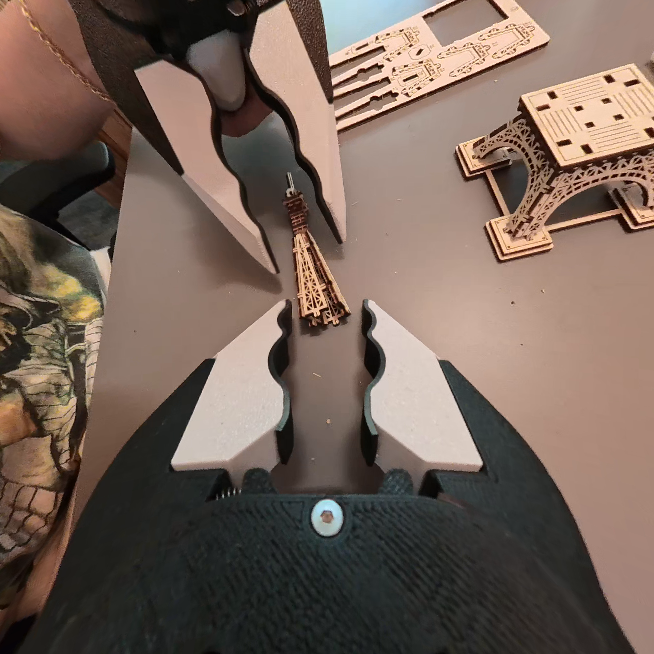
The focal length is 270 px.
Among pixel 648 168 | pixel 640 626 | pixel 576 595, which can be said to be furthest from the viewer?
pixel 648 168

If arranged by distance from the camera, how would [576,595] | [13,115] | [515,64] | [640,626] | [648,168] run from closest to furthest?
1. [576,595]
2. [640,626]
3. [648,168]
4. [515,64]
5. [13,115]

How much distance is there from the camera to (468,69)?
0.192 metres

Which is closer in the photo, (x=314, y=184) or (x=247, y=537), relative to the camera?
(x=247, y=537)

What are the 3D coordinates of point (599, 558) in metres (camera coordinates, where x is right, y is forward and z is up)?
(0.103, 0.104, -0.087)

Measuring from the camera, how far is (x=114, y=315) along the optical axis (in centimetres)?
20.6

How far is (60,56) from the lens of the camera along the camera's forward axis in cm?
19.9

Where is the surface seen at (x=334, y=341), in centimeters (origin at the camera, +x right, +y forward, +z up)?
(0.4, 15.7, -0.8)

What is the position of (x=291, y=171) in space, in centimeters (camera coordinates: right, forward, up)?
(-2.7, 20.8, 11.8)

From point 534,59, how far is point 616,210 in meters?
0.130

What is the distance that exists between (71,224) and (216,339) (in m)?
1.980

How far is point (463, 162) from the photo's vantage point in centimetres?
16.8

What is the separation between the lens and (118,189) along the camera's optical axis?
0.758 m

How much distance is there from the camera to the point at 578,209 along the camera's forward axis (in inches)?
5.73

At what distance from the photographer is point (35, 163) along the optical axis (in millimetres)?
360

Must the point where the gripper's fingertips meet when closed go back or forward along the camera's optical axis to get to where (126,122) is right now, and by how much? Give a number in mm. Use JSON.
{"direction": "forward", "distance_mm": 548}

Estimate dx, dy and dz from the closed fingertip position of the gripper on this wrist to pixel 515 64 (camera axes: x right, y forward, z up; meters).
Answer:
(0.128, 0.034, 0.164)

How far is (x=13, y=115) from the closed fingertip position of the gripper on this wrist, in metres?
0.321

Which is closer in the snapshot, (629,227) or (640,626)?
(640,626)

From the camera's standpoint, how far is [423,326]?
148 mm

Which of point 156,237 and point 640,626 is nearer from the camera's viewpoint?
point 640,626

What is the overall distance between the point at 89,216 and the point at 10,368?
180.4 cm

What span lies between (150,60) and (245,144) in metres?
0.123

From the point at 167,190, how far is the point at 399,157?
19.5 cm

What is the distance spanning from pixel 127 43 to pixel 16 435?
24.1 centimetres

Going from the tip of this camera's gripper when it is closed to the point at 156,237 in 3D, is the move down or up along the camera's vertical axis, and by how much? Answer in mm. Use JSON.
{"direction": "up", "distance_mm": 58}

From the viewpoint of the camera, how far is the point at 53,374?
0.717ft
